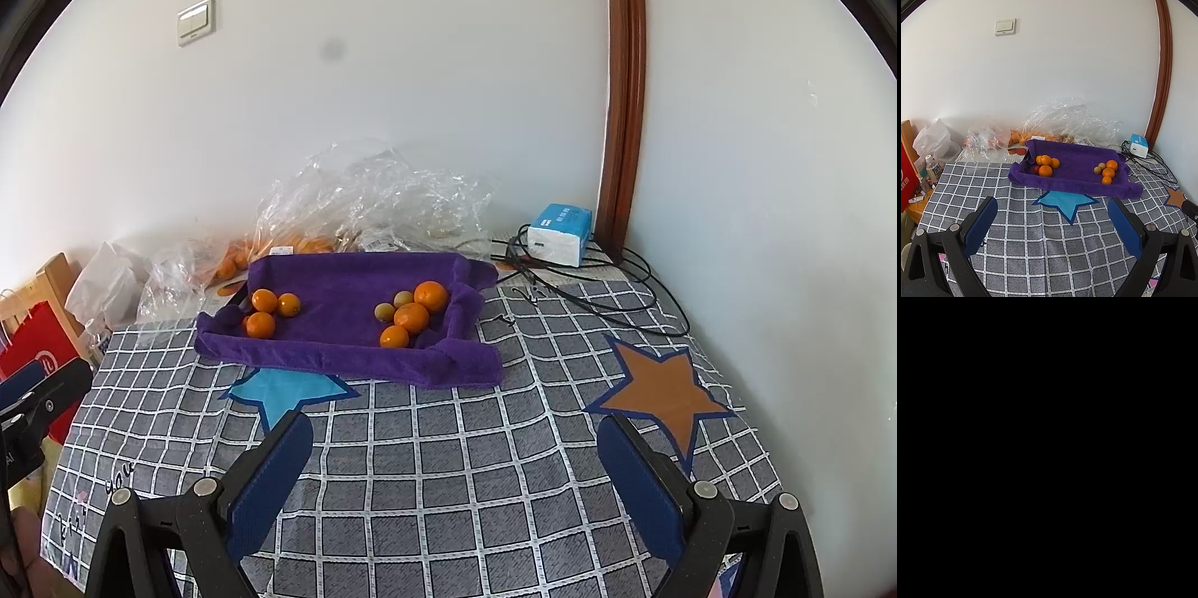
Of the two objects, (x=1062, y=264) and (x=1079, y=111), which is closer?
(x=1062, y=264)

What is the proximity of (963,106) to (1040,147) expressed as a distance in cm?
44.0

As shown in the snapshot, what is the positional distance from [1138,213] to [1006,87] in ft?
2.20

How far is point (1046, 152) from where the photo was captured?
1.726 ft

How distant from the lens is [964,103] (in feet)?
1.85

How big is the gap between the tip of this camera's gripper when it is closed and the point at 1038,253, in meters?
0.18

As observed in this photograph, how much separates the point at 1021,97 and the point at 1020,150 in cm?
23.7

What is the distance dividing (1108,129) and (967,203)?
59.4 cm

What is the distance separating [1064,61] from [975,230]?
0.63 m

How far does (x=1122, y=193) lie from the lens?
34.6 centimetres

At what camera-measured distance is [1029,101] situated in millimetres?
594

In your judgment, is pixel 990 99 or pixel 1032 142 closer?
pixel 1032 142

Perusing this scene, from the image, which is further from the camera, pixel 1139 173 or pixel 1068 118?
pixel 1068 118

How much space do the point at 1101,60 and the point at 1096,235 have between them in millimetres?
658

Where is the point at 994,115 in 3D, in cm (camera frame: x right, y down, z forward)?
(-25.5, -15.5, 61.0)

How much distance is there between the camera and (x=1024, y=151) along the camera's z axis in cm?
54.1

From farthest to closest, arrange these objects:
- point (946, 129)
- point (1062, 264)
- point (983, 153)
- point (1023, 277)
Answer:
point (946, 129) > point (983, 153) > point (1062, 264) > point (1023, 277)

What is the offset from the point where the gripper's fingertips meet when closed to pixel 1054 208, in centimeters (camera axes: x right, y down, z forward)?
(0.9, 10.3, 19.5)

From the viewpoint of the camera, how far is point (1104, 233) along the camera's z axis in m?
0.26

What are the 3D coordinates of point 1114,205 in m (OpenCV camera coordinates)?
(0.051, 0.043, 0.095)

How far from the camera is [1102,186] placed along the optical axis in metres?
0.35

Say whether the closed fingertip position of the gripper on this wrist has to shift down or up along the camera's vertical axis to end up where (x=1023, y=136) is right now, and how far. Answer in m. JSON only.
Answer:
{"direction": "up", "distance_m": 0.094}

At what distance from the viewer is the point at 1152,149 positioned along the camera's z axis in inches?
26.63

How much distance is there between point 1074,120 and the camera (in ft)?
1.98

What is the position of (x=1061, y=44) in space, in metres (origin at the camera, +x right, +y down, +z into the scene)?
(0.048, -0.444, 0.476)

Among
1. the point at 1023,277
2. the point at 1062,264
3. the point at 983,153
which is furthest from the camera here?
the point at 983,153

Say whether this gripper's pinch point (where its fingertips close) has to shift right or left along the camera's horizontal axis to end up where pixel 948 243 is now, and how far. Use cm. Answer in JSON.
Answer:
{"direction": "left", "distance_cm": 5.7}
